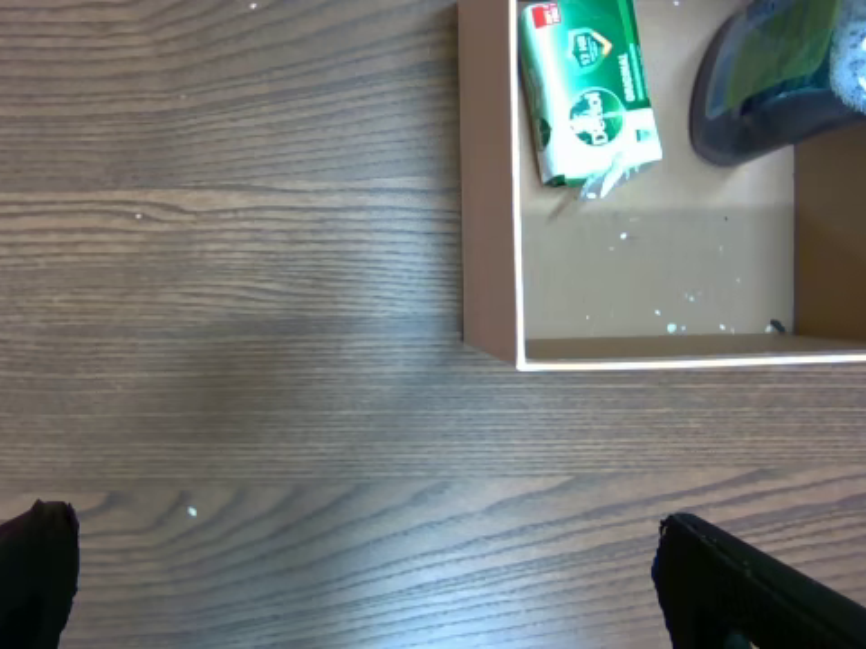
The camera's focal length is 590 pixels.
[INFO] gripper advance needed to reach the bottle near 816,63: 0.18m
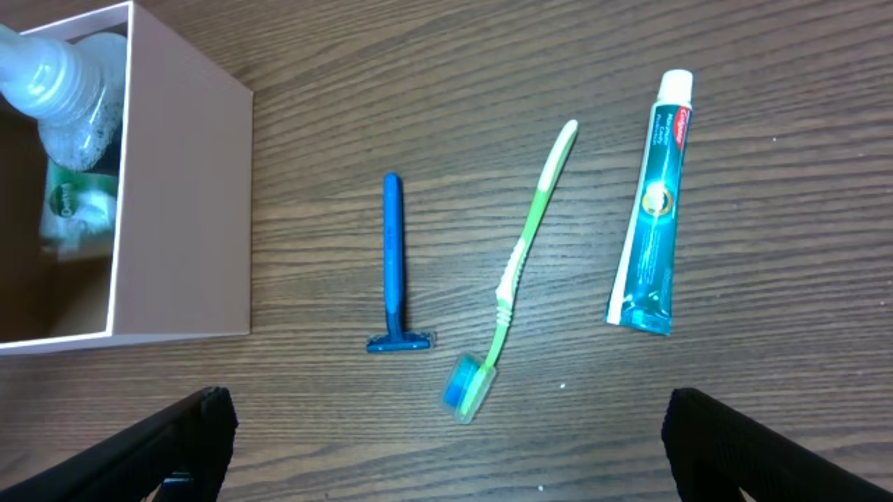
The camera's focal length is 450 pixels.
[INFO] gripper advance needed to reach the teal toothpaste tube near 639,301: 0.14m
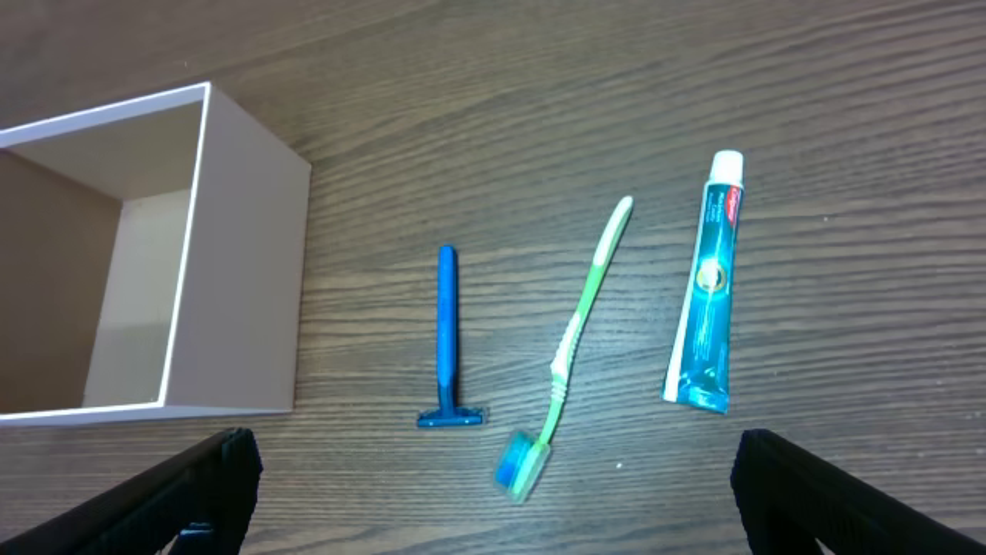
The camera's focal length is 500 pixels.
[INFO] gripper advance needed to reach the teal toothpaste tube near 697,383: 0.15m
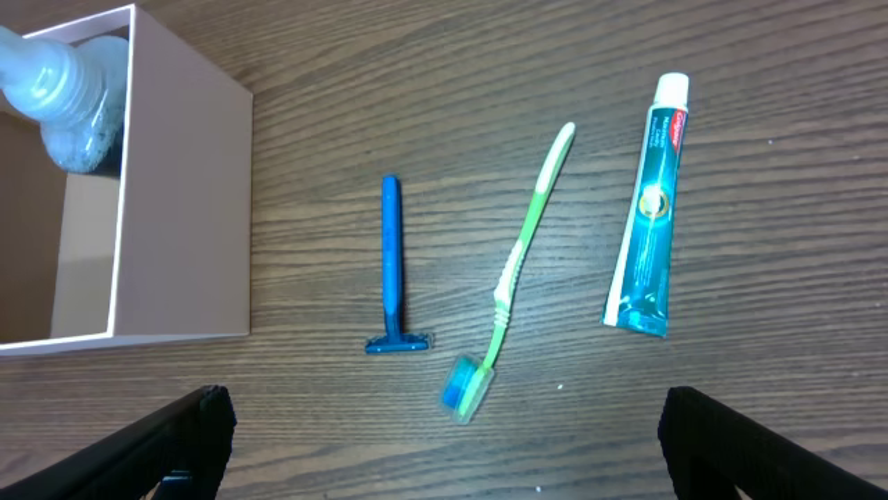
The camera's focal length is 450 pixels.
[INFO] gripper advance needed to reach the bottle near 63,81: 0.16m
